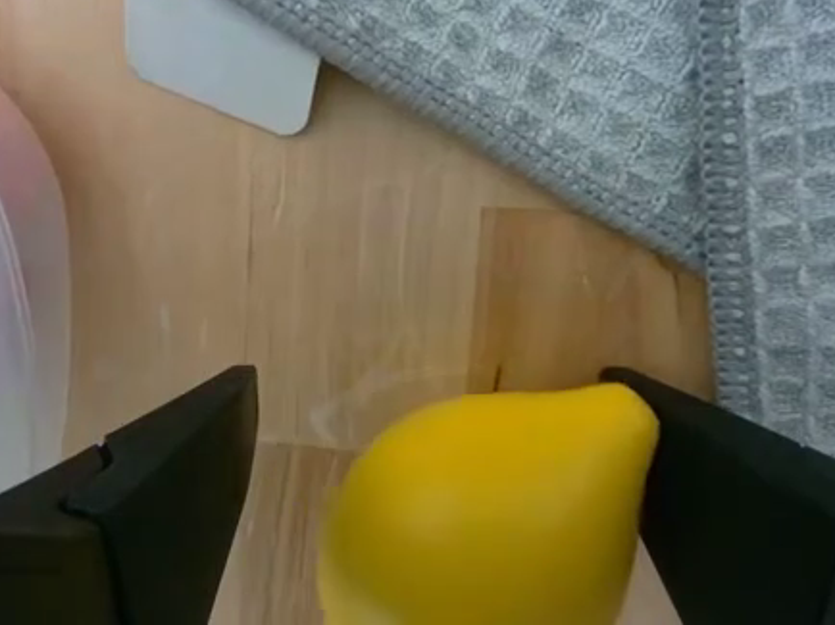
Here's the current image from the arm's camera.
**Question:** How far is the yellow lemon at (495, 499) from my fingertips, in inches?
**Answer:** approx 1.2 inches

